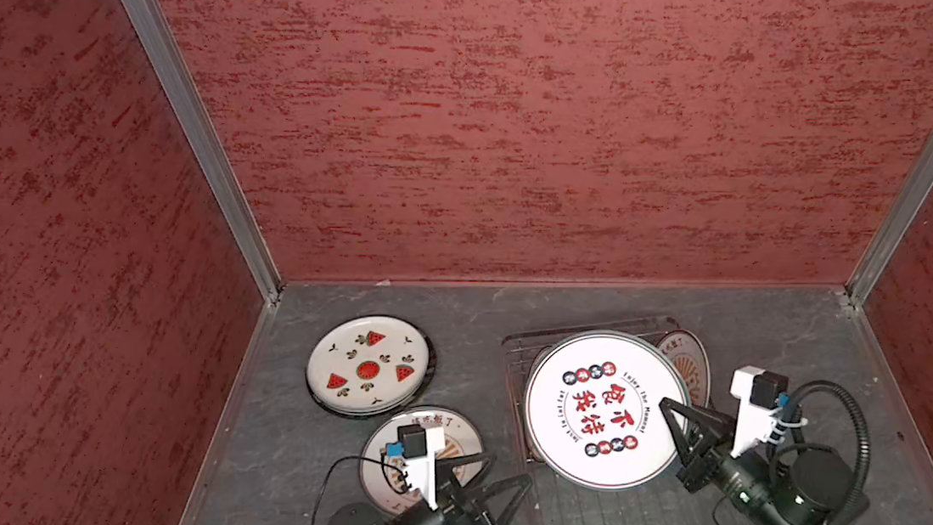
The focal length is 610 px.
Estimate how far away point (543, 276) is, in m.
1.28
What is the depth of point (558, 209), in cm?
113.5
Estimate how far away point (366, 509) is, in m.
0.61
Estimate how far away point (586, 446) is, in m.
0.76
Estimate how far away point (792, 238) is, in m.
1.20
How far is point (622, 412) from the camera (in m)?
0.74
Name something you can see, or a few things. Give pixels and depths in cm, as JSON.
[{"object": "strawberry pattern white plate", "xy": [362, 364], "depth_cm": 108.3}]
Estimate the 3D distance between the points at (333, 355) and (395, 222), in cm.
27.7
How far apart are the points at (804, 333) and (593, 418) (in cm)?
63.0
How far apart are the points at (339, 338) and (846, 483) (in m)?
0.86
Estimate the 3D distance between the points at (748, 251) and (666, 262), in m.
0.16
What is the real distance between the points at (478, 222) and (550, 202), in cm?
14.2
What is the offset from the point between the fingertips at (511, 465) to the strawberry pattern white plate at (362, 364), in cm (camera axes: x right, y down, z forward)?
-27.9, -11.2, 34.3
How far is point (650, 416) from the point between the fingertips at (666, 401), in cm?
2.6
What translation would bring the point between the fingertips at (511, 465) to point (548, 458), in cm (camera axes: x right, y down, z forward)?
4.5, -0.5, 2.3
